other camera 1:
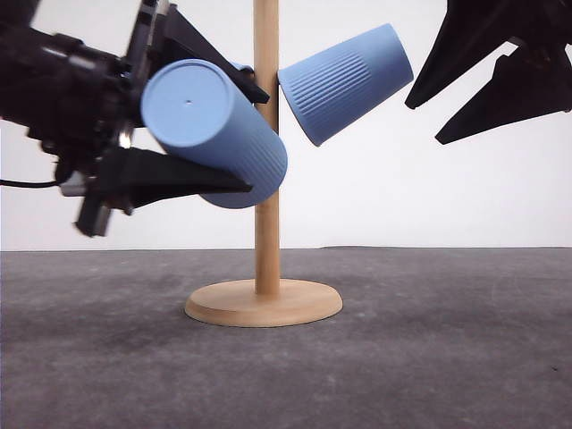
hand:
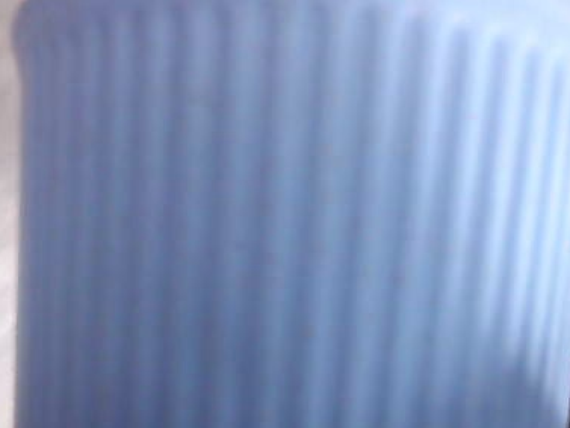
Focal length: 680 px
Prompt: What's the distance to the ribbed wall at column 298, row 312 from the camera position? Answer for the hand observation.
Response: around 5.9 centimeters

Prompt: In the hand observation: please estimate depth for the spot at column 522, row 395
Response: around 6.6 centimeters

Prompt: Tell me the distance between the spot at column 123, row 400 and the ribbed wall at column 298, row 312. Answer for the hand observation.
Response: around 1.8 centimeters

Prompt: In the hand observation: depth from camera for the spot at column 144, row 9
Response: around 6.2 centimeters

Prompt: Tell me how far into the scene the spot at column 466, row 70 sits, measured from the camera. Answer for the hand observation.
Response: around 6.1 centimeters

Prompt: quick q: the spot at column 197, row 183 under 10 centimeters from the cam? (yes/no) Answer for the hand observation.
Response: yes

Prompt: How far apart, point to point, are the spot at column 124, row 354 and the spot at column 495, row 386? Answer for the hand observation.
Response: around 3.5 centimeters

